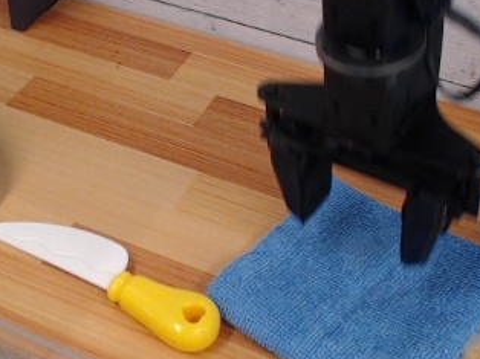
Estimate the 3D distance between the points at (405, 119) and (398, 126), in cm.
0.7
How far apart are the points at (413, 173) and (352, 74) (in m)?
0.066
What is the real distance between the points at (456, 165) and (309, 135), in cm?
7.0
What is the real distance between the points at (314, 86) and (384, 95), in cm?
5.7
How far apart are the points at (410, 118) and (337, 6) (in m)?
0.067
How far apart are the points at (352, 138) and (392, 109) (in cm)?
2.6
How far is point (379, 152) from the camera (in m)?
0.368
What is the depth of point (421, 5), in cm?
31.5
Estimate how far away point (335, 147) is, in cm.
39.7
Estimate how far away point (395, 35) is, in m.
0.328
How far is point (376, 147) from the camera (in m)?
0.368
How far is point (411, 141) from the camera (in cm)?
36.8
